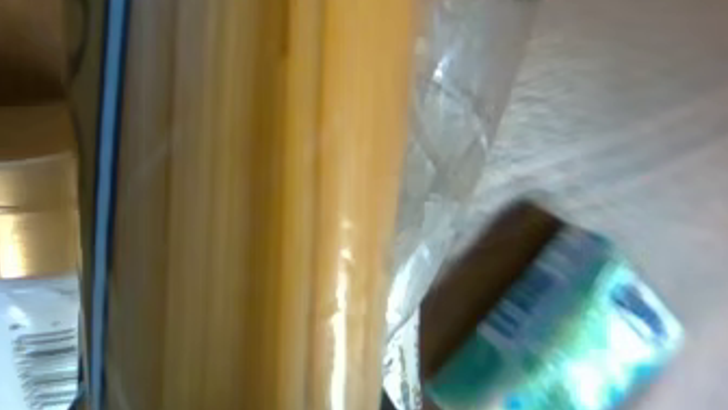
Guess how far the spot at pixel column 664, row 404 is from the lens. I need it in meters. 0.317 meters
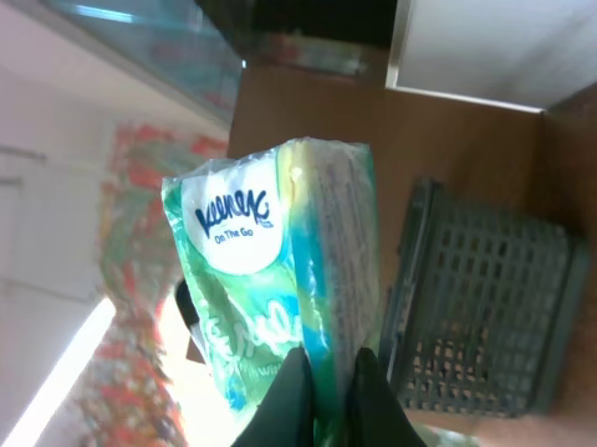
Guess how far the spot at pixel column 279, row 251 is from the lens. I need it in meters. 0.091 meters
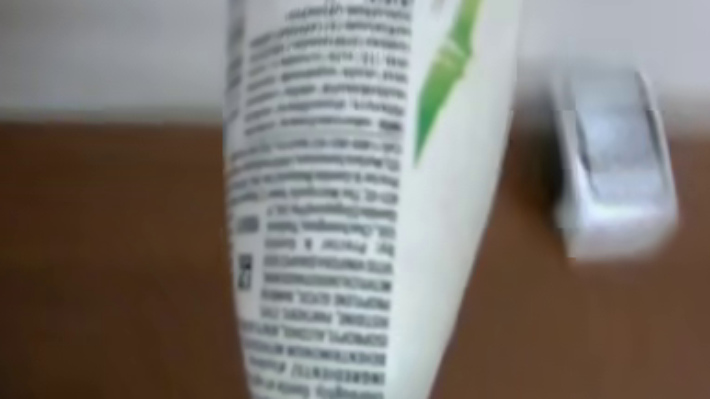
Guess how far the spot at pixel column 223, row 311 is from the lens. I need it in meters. 0.481 meters
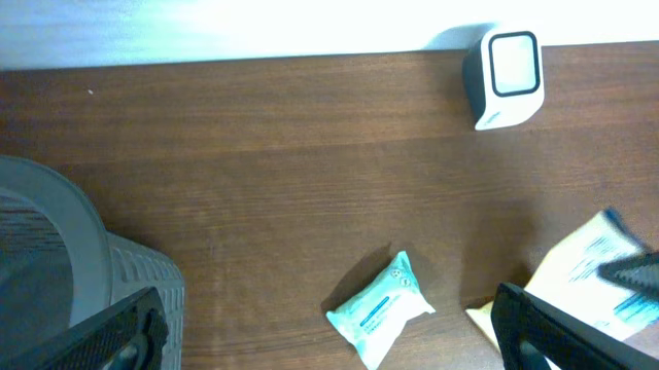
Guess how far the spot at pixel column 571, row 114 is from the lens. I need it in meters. 0.532 meters
